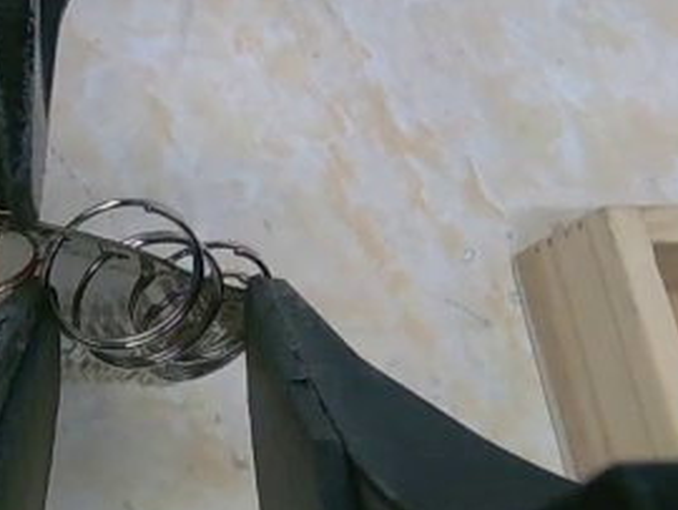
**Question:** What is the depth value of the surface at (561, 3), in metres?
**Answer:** 0.451 metres

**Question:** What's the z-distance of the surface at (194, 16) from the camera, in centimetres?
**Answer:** 35.2 centimetres

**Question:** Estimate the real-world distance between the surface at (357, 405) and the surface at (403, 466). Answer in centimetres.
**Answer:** 1.6 centimetres

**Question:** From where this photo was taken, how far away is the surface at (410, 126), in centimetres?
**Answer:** 38.3 centimetres

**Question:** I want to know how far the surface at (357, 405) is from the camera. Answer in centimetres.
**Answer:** 9.7 centimetres

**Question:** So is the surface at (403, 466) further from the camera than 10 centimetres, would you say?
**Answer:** no

